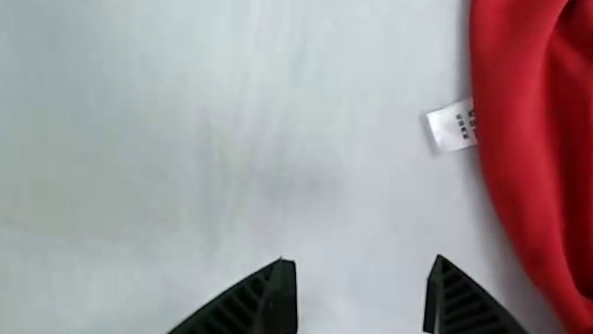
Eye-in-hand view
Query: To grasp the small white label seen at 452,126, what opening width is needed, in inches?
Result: 0.7 inches
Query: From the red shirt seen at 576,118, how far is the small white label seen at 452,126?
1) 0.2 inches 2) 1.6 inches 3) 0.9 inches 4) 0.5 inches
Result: 2
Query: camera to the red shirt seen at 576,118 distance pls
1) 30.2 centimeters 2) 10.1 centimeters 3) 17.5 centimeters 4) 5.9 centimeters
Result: 3
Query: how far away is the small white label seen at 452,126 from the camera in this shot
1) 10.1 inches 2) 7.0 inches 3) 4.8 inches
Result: 2
